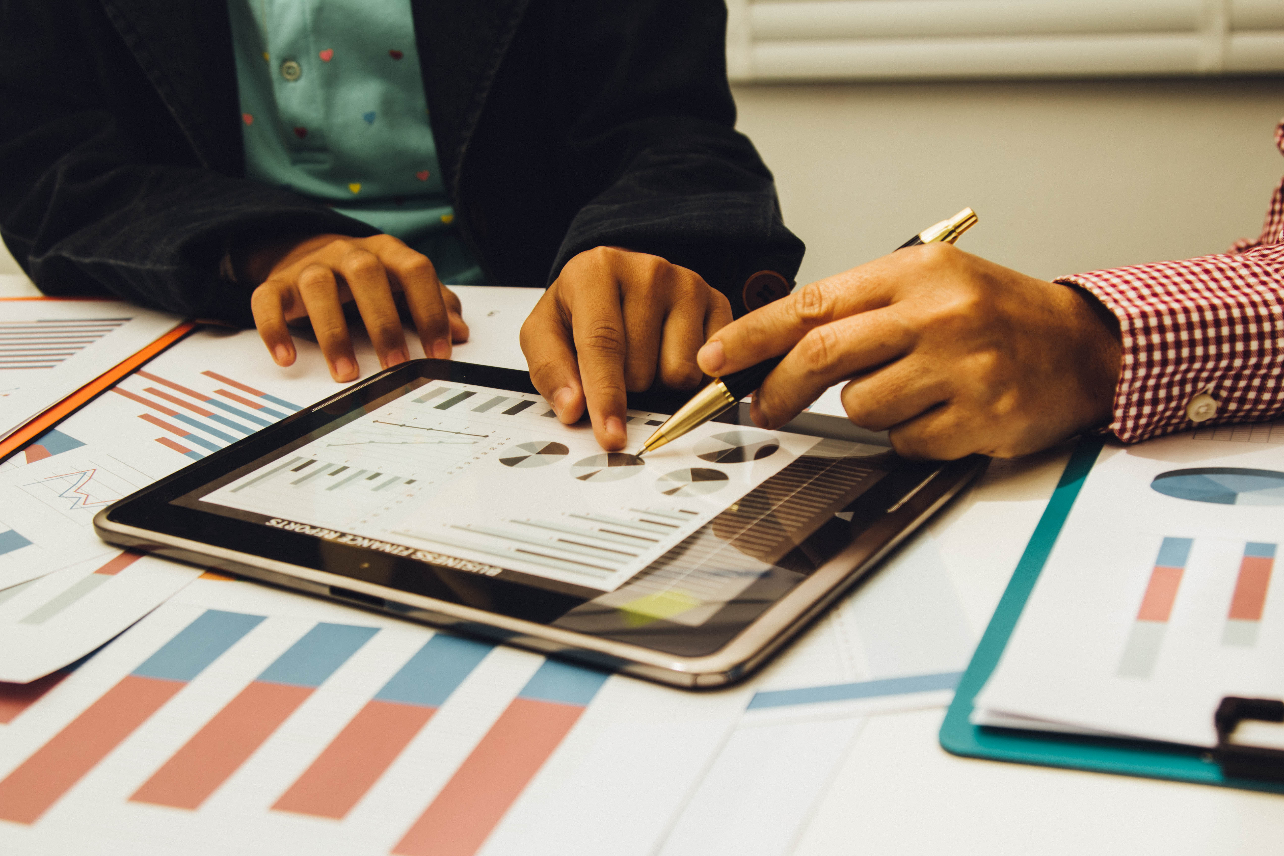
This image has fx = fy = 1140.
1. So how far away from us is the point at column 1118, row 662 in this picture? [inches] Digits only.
10.9
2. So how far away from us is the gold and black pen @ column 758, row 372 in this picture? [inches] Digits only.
15.9
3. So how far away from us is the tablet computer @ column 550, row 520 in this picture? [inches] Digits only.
13.5
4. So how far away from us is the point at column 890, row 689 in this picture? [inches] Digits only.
11.2
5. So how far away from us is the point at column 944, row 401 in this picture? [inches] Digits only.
15.0
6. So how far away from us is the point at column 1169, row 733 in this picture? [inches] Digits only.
10.1
